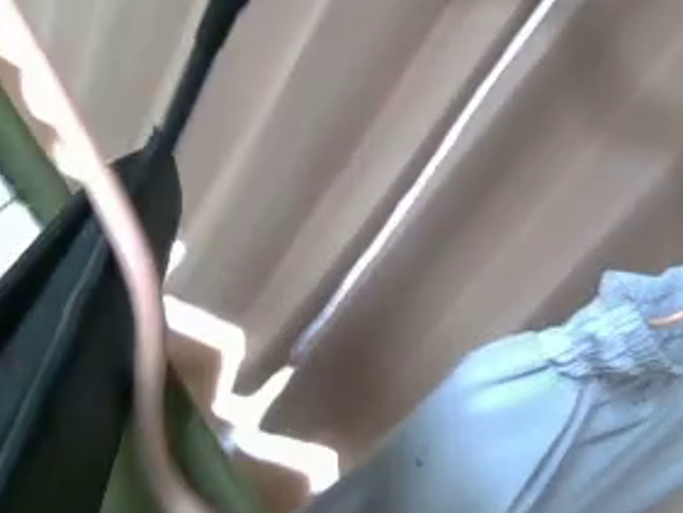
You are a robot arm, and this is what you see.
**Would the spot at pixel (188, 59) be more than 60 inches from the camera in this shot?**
no

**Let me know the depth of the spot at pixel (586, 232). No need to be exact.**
0.75 metres

